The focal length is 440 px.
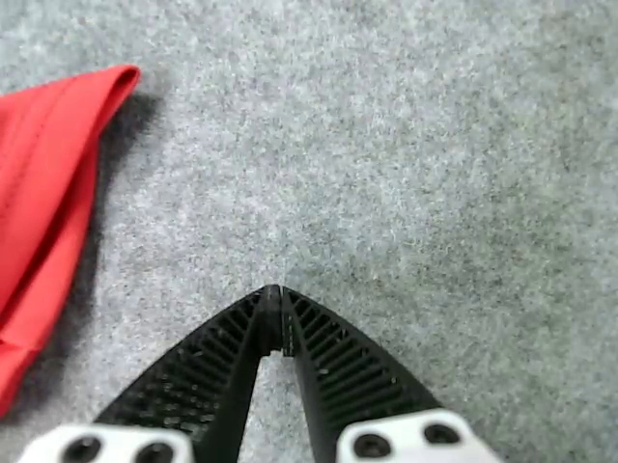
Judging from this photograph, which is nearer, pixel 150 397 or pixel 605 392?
pixel 150 397

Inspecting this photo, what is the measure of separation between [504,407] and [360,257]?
5.6 centimetres

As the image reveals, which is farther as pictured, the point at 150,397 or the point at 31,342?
the point at 31,342

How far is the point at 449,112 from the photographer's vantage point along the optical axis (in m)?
0.126

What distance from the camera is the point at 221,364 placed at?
92 mm

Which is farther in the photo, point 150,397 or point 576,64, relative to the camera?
point 576,64

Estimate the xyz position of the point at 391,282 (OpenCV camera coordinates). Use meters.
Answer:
(0.027, 0.016, 0.127)

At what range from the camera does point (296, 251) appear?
131 millimetres

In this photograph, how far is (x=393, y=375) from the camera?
87 millimetres

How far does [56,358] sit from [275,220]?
84 millimetres

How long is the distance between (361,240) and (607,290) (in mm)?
67

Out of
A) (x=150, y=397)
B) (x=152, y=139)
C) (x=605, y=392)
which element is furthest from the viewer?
(x=152, y=139)

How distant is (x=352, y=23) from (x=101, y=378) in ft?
0.440

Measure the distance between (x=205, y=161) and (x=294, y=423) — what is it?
3.29 inches

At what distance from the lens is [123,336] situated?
13.9 centimetres

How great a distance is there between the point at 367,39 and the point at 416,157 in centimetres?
3.8

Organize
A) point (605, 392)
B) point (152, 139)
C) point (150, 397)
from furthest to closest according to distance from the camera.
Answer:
point (152, 139)
point (605, 392)
point (150, 397)

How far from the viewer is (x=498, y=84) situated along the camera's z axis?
0.124m

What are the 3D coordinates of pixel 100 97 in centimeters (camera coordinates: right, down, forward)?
(-5.5, -3.6, 12.3)

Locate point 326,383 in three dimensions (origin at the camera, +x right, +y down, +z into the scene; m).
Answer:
(0.006, 0.031, 0.086)

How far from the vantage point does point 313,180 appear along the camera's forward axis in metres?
0.131

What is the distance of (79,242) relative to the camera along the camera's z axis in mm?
134

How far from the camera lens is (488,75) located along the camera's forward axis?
0.410 ft
